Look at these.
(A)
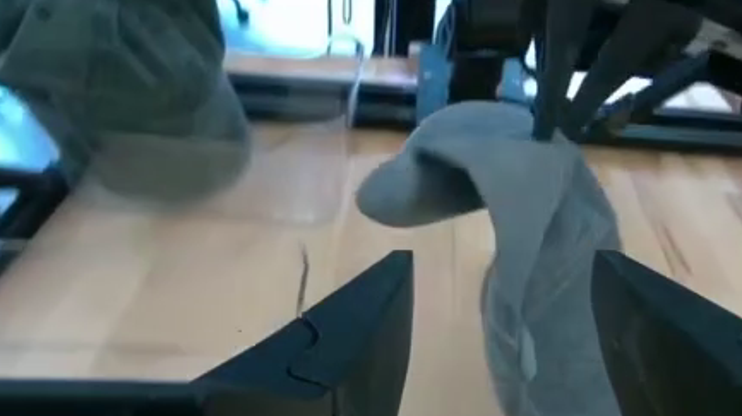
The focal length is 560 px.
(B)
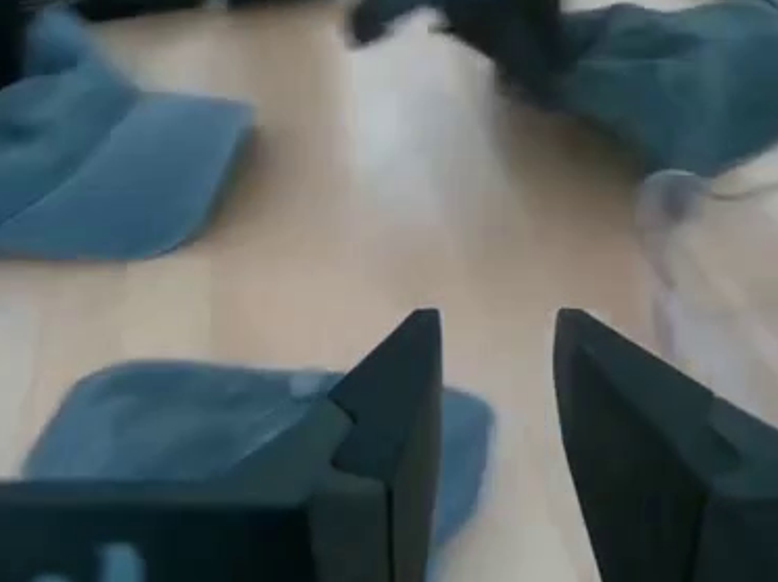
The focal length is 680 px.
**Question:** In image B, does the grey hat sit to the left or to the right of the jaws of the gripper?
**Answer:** Left.

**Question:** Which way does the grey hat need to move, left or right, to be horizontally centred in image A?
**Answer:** Right.

